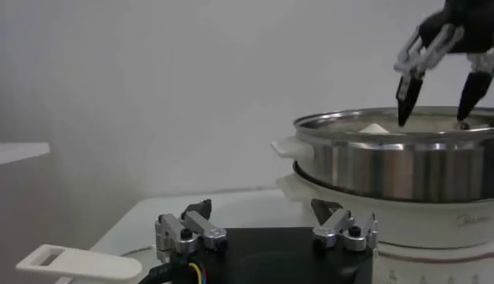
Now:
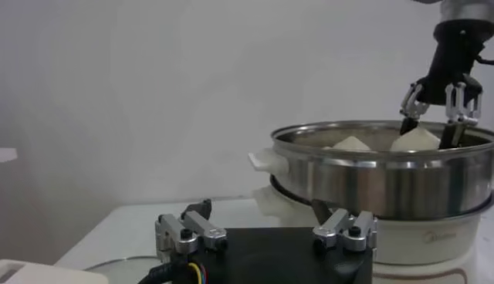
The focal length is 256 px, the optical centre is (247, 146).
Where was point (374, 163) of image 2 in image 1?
[401, 146]
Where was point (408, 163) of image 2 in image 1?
[437, 144]
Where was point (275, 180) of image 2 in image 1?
[299, 167]
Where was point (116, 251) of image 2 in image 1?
[144, 240]
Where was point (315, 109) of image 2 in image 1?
[334, 99]
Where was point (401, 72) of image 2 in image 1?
hidden
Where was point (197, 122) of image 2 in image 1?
[216, 115]
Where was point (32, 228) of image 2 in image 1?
[64, 220]
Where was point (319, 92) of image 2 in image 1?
[338, 81]
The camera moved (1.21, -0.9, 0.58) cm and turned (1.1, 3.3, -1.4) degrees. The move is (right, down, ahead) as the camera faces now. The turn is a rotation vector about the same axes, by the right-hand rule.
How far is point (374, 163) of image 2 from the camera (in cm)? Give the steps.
Match in image 1: (401, 146)
Lens distortion: small
Corrected for the turn = (401, 146) rotated by (-1.1, -3.3, 1.4) degrees = (382, 154)
Parallax in y = 154 - 163 = -9 px, too small to triangulate
Depth by eye ~ 26.5 cm
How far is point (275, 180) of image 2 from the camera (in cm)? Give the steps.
Match in image 1: (299, 167)
Lens distortion: small
Corrected for the turn = (299, 167) rotated by (-1.1, -3.3, 1.4) degrees = (283, 173)
Parallax in x = 283 - 275 = 8 px, too small to triangulate
Depth by eye ~ 37.0 cm
